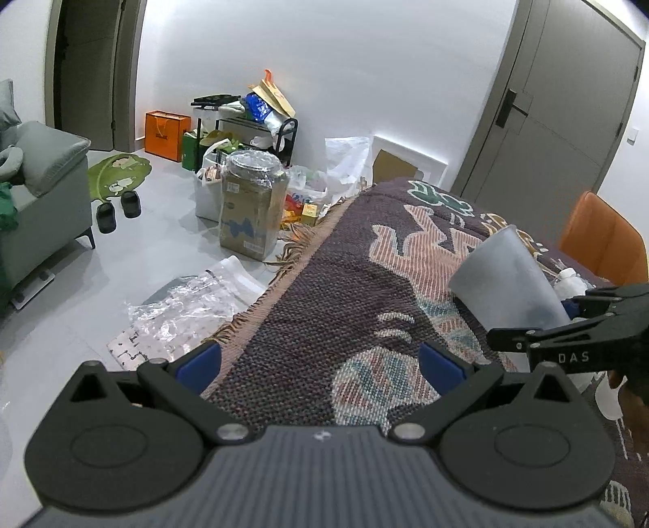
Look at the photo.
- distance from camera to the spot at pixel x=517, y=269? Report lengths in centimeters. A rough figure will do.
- Roughly 21 cm from the viewpoint.
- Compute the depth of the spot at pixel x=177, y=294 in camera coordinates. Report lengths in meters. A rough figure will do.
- Depth: 0.56 m.
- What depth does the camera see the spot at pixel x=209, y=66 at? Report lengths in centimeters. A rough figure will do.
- Roughly 162 cm from the viewpoint.
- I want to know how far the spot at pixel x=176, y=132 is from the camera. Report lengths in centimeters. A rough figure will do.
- The depth is 183 cm.
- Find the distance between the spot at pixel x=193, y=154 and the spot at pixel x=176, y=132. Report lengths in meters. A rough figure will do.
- About 0.29 m apart.
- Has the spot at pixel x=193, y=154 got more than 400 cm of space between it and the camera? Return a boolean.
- False
